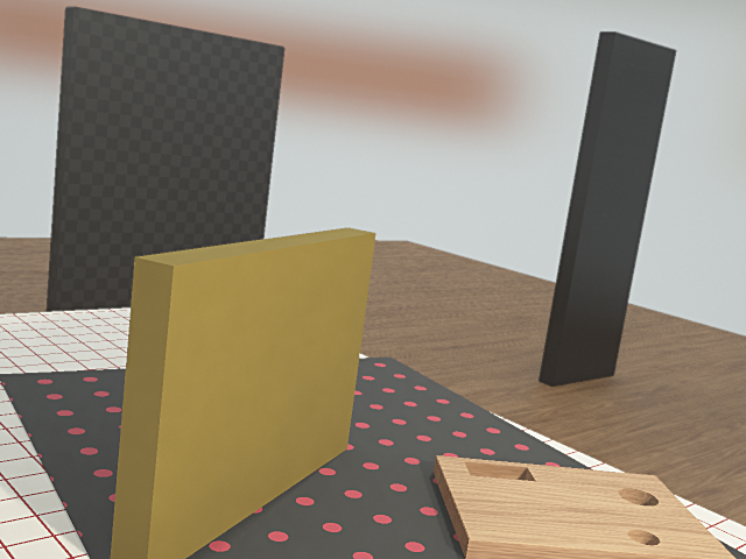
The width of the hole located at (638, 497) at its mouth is 0.025 m.
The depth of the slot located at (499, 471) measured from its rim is 0.009 m.
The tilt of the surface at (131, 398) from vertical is 0 degrees.
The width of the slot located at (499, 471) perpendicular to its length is 0.022 m.
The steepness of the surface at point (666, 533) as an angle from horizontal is 0 degrees.
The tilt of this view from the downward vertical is 79 degrees.
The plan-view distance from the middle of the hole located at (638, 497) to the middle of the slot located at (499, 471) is 0.088 m.
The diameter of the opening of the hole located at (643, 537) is 0.018 m.
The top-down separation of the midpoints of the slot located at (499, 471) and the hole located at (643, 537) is 0.101 m.
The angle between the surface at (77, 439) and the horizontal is 0 degrees.
